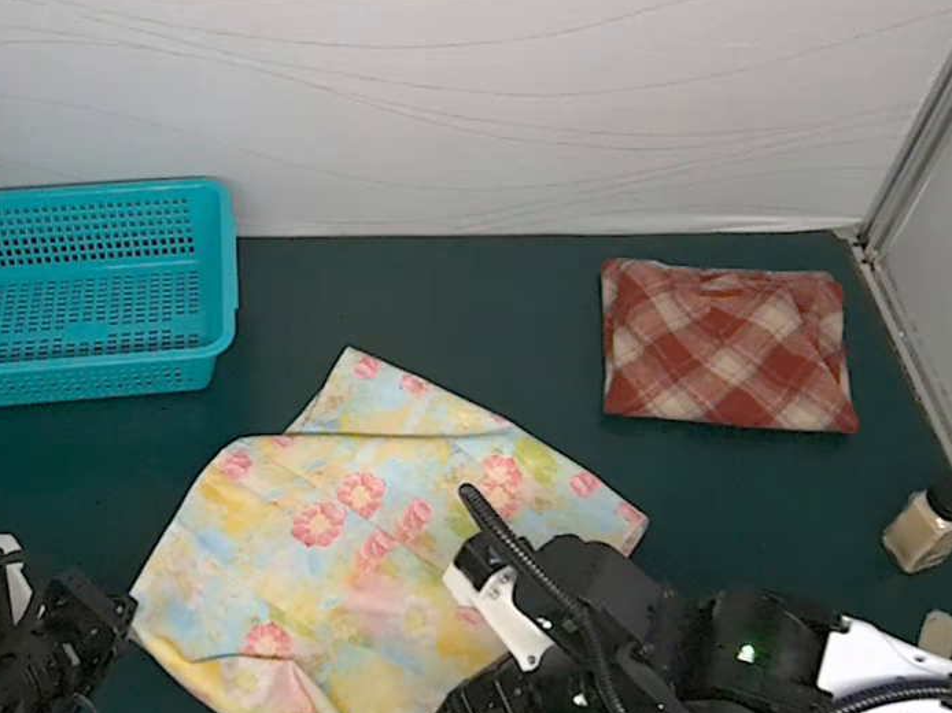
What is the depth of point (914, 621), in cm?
92.6
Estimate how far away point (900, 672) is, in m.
0.509
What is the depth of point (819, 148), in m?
1.184
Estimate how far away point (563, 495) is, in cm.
98.6
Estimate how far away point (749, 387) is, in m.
1.067
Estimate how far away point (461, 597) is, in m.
0.701
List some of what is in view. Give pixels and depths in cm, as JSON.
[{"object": "red plaid skirt", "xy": [731, 344], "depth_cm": 110.3}, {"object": "teal plastic basket", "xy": [117, 291], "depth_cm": 118.8}, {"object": "small jar black lid", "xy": [937, 520], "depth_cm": 90.3}]
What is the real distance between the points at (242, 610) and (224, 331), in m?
0.279
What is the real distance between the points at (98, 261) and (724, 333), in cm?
72.8
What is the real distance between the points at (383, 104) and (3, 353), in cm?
51.0
